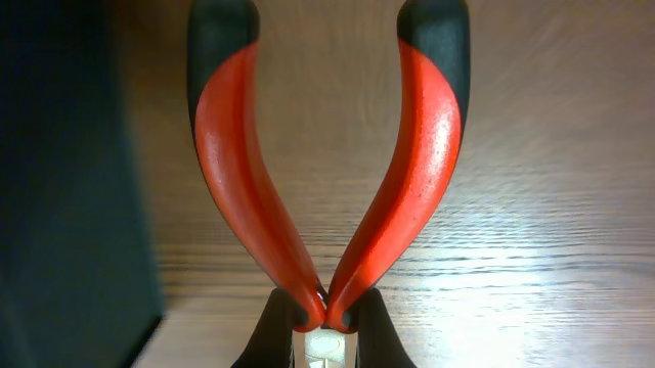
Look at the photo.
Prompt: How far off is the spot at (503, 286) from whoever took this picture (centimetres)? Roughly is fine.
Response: ~19cm

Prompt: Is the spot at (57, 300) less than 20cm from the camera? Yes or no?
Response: yes

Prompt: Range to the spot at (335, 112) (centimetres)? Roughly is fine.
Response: ~16cm

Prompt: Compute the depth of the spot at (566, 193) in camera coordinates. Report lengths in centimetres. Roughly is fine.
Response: ~17cm

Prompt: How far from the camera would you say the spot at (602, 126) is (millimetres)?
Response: ~158mm

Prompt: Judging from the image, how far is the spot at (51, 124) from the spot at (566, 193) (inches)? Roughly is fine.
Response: ~9in

